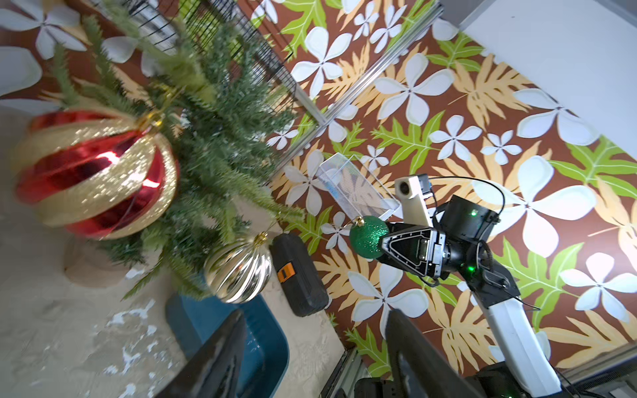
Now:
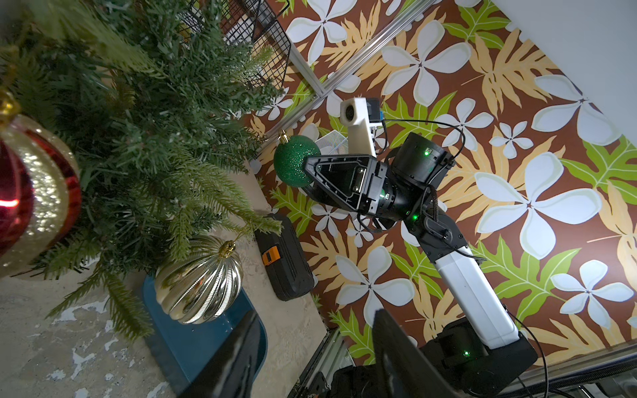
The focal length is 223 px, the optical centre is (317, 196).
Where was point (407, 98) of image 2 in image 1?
[401, 120]
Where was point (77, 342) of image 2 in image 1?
[126, 342]
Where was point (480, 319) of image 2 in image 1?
moved
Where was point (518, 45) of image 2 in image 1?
[493, 67]
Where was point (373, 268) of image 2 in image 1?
[385, 281]
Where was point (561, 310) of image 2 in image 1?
[577, 307]
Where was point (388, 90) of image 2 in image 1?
[383, 114]
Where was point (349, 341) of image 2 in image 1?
[367, 359]
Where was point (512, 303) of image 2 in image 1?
[527, 304]
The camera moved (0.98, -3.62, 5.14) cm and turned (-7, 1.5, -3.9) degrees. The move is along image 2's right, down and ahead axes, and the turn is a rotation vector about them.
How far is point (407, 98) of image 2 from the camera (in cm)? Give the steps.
Same point in image 1: (401, 120)
Lens distortion: small
Without the rotation = (401, 120) rotated by (7, -1.5, 3.9) degrees = (404, 95)
Shift in x = 404 - 407 = -3 px, too small to triangulate
Depth by eye ≈ 74.5 cm
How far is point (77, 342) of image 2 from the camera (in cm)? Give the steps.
Same point in image 1: (126, 342)
Lens distortion: small, but non-square pixels can throw off triangulation
Depth by eye ≈ 28.4 cm
